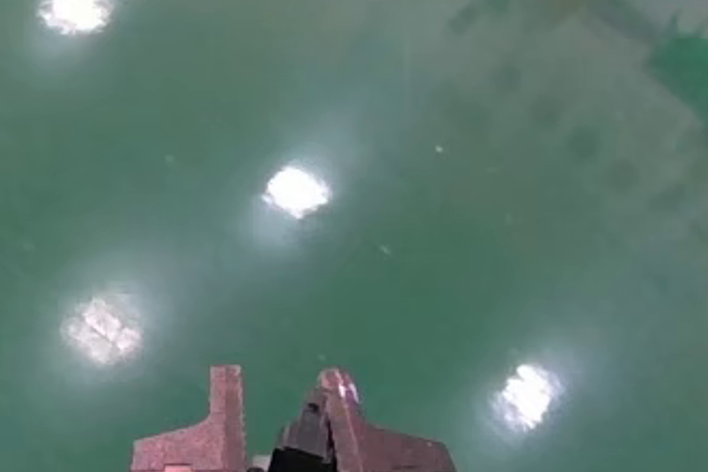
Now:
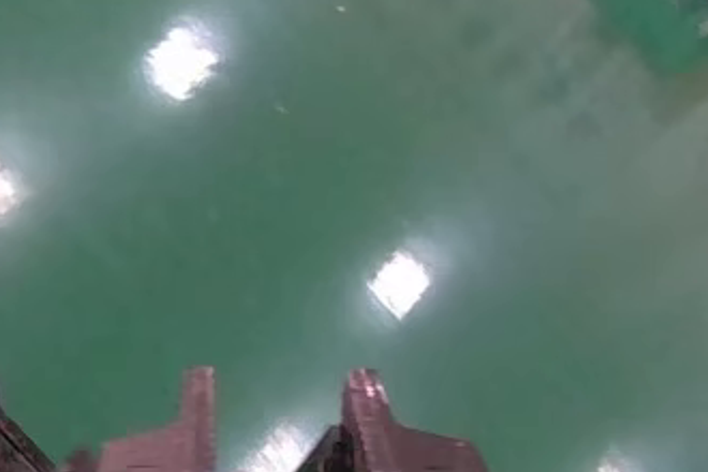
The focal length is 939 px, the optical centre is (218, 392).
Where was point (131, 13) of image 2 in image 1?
[236, 167]
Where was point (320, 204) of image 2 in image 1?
[430, 336]
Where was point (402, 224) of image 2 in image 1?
[514, 348]
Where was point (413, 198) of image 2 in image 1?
[524, 323]
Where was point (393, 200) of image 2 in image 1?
[504, 327]
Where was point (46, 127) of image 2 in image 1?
[163, 283]
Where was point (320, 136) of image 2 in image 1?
[427, 270]
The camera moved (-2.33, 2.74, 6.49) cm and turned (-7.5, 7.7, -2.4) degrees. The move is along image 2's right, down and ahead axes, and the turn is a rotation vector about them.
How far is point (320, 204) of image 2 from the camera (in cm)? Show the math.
In image 1: (430, 336)
Lens distortion: small
With the camera's turn undone = (430, 336) rotated by (7.5, -7.7, 2.4) degrees = (307, 220)
Disparity in y = 220 − 204 = 16 px
Pixels from centre = 220 − 392 = -172 px
Depth = (focal length × move down − pixels from centre × move ahead) ÷ disparity = (939 × 2.74 − (-172) × 6.49) ÷ 16 = (2572.86 − (-1116.28)) ÷ 16 = 3689.14 ÷ 16 = 230.6 cm
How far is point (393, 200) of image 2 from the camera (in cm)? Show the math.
In image 1: (504, 327)
Lens distortion: small
With the camera's turn undone = (504, 327) rotated by (7.5, -7.7, 2.4) degrees = (379, 215)
Disparity in y = 215 − 200 = 15 px
Pixels from centre = 215 − 392 = -177 px
Depth = (focal length × move down − pixels from centre × move ahead) ÷ disparity = (939 × 2.74 − (-177) × 6.49) ÷ 15 = (2572.86 − (-1148.73)) ÷ 15 = 3721.59 ÷ 15 = 248.1 cm
